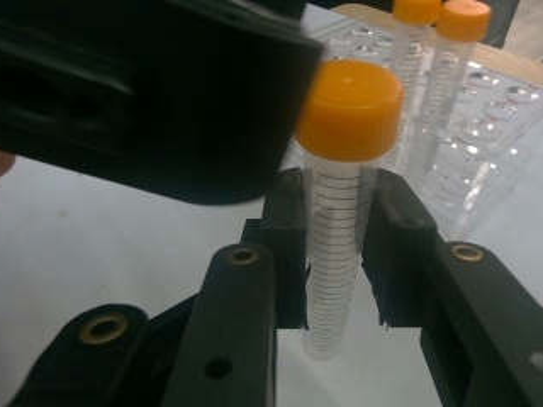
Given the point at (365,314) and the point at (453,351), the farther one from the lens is the point at (365,314).
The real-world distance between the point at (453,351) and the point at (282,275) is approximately 3.6 centimetres.
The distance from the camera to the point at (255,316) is 5.7 centimetres.
